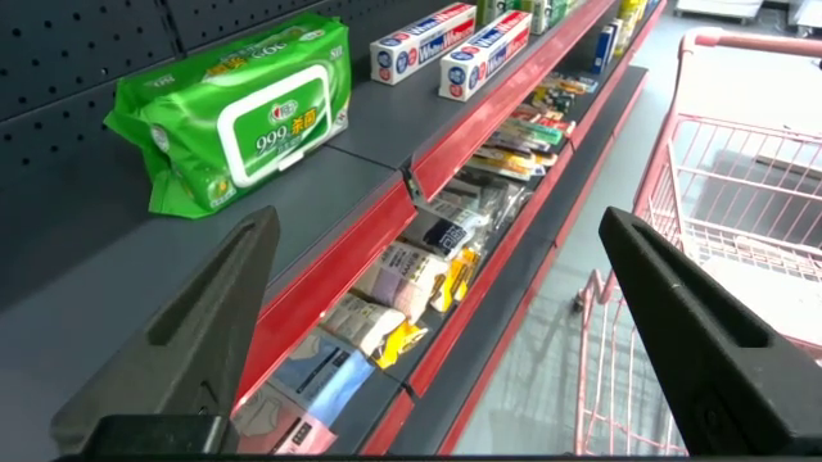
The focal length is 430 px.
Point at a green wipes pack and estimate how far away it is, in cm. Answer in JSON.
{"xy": [226, 114], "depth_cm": 30.5}
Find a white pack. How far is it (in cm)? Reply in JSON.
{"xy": [472, 63], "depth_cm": 45.2}
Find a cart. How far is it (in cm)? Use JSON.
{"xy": [728, 194], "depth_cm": 172.7}
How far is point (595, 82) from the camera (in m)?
1.376
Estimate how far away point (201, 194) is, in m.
0.331
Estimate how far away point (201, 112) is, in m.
0.291
